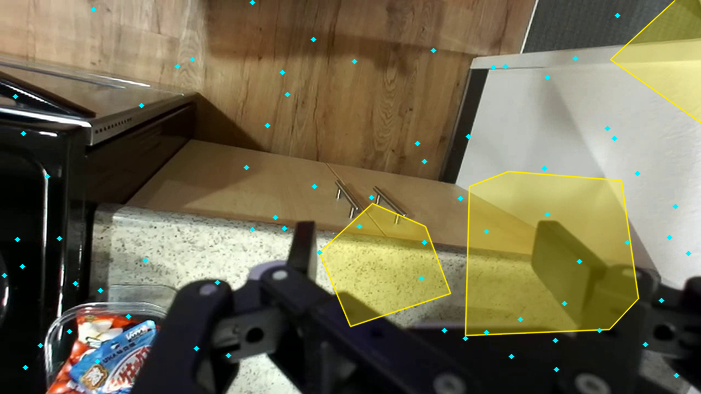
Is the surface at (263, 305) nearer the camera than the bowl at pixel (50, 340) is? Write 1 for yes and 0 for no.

1

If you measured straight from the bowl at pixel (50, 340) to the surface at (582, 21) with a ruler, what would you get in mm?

1648

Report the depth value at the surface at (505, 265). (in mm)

607

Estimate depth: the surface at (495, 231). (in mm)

844

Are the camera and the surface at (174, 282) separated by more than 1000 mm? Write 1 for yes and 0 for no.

0

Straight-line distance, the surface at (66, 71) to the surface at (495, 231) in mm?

1036

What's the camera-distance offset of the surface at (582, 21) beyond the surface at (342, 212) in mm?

629

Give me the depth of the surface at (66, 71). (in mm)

935

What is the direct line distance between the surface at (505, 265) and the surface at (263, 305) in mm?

561

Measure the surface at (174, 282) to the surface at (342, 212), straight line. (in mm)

336

